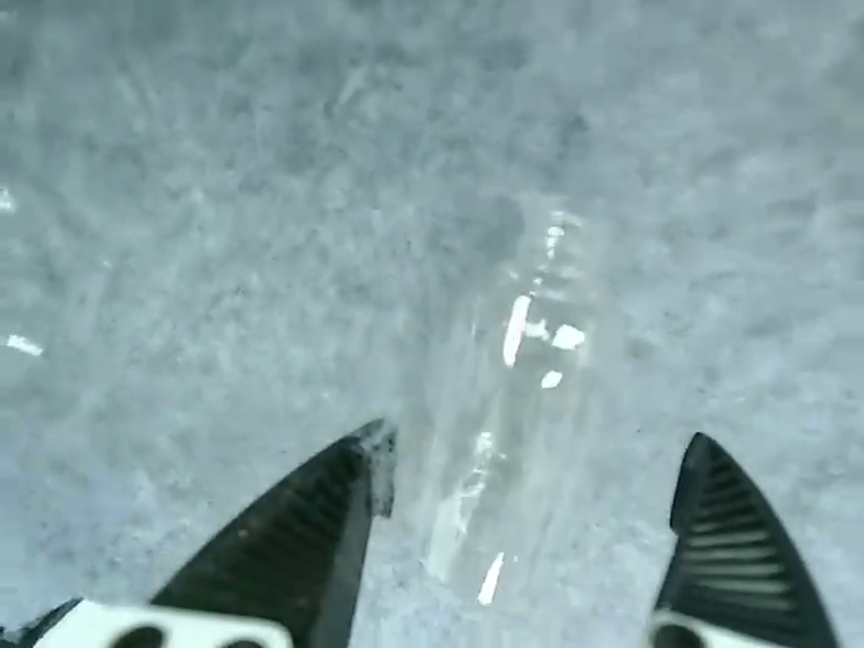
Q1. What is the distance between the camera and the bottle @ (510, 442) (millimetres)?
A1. It's about 192mm away.

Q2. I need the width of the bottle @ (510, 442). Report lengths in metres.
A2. Maybe 0.046m.

